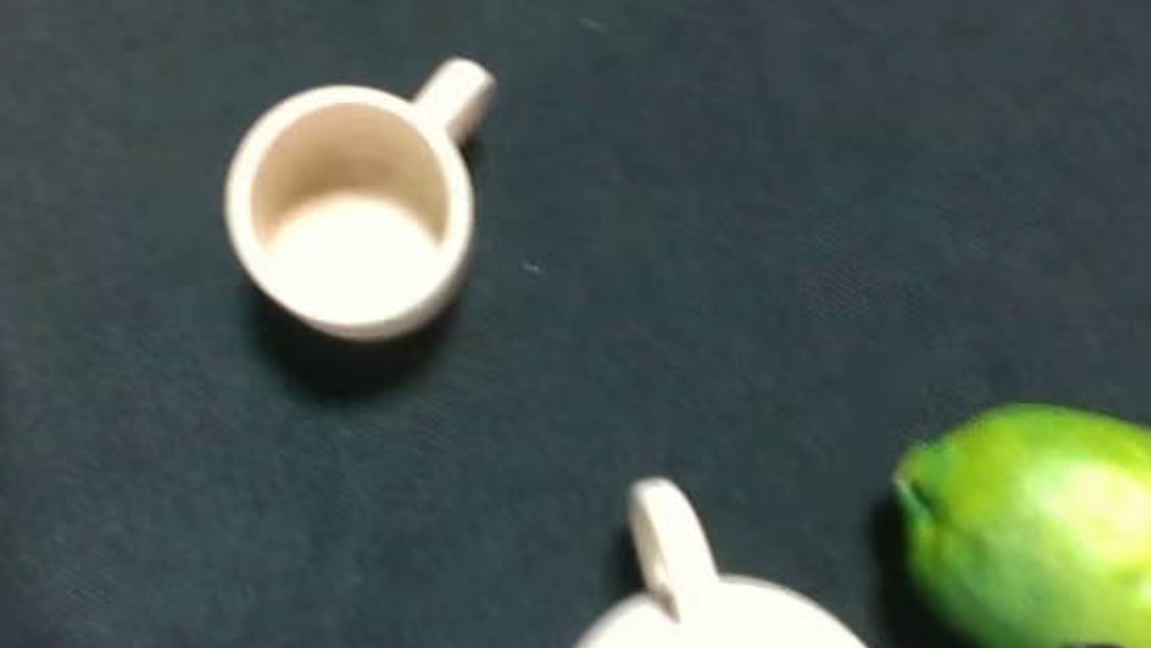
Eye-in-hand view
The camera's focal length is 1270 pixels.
Measured across, the cup near 347,184 comes to 2.2 inches.
The object referred to as the tiny looped handle near 673,550 is roughly 1.4 inches long.
